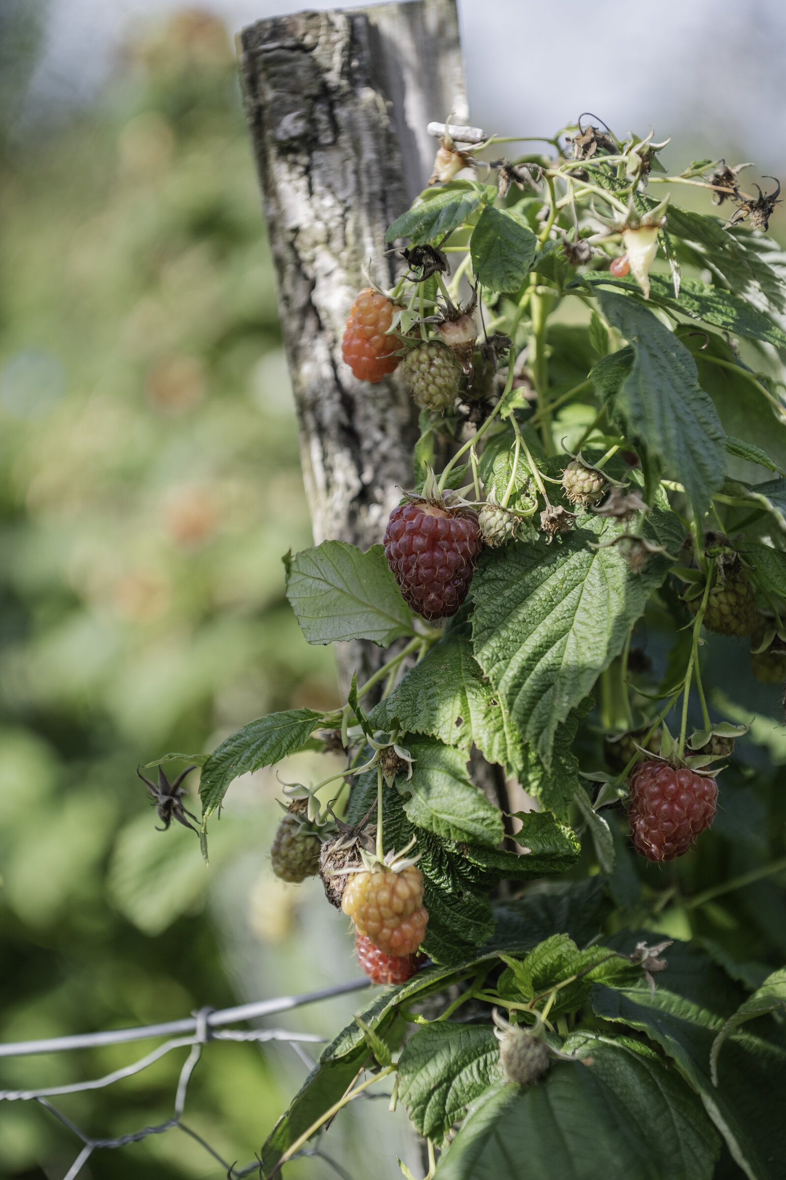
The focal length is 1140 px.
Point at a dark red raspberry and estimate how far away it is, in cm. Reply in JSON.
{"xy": [432, 555], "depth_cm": 21.2}
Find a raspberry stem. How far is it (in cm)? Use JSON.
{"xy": [696, 665], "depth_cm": 23.1}
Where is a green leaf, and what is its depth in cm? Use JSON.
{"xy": [555, 622], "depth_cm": 20.9}
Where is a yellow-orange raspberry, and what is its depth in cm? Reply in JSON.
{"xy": [370, 336], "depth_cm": 23.9}
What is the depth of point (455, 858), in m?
0.22
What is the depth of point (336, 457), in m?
0.29
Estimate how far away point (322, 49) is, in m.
0.29
